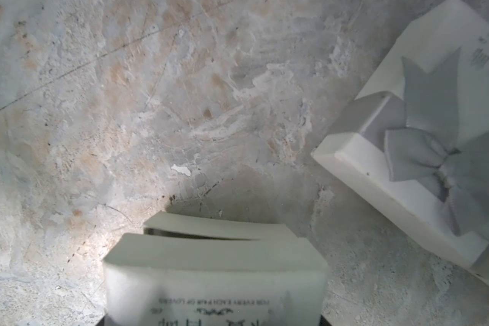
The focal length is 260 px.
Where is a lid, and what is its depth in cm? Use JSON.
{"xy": [211, 271], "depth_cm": 8.0}
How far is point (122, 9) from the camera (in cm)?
14.3
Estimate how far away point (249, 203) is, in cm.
15.0
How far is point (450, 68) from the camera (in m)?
0.103
